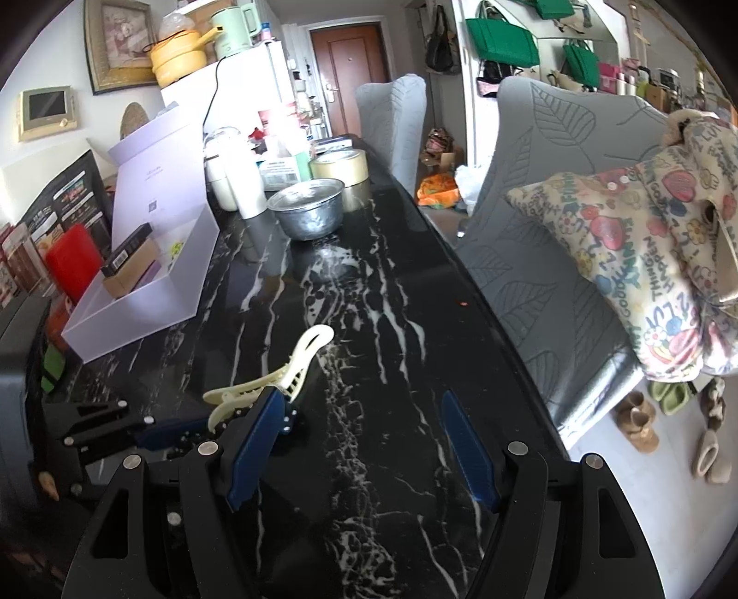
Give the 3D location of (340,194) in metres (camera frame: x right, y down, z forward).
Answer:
(-0.026, -0.138, 0.304)

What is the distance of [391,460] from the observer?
148mm

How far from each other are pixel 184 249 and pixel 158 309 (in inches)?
3.02

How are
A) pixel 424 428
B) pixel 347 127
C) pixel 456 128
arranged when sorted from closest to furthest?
pixel 424 428 → pixel 456 128 → pixel 347 127

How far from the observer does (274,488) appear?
0.143 metres

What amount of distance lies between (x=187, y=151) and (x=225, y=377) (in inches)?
17.96

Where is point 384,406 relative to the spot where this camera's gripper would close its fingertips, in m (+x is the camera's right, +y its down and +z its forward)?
(0.013, 0.022, 0.045)

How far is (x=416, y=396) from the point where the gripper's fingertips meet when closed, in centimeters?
5.9

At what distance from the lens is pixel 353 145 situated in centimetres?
74.6

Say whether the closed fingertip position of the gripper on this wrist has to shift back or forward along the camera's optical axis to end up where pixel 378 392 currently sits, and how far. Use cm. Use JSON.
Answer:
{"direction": "forward", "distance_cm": 5.3}

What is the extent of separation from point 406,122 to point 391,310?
47.2 cm

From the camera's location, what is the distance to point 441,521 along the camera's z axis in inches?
4.62

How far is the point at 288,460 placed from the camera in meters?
0.156

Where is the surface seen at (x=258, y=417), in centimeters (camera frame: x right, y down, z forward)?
(-3.7, 3.6, 9.1)

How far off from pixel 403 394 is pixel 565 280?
258mm

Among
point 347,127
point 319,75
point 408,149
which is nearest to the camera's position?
point 408,149

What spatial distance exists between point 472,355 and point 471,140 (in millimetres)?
1975

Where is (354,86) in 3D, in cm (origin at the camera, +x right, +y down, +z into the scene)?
(-10.4, -299.1, 284.1)

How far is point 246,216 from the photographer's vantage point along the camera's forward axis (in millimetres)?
440

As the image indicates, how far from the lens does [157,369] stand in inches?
8.90

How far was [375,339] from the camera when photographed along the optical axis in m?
0.214

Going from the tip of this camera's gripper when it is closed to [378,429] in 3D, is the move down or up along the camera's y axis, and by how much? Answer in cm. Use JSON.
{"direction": "down", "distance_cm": 3.4}

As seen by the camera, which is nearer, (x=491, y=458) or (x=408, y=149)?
(x=491, y=458)

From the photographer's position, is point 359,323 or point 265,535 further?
point 359,323

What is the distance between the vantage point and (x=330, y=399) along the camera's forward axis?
0.602ft

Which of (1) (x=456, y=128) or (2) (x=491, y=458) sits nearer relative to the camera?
(2) (x=491, y=458)

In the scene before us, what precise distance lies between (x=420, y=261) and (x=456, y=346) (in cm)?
11.0
